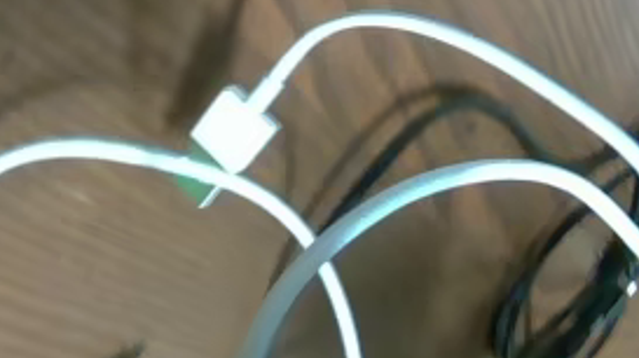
Query: Looking at this photo, what's the depth of the point at <148, 22>? A rough figure will do.
Result: 6 in
Query: How far back from the lens is the point at <143, 66>? A rough figure will do.
Result: 6 in
Query: What is the depth value of the point at <169, 50>? A rough figure will do.
Result: 7 in
Query: Checking: how far is the point at <1, 94> from my camera right now? A rough figure will do.
Result: 6 in
Query: From this vantage point, how far off is the point at <99, 125>? A rough figure will do.
Result: 6 in
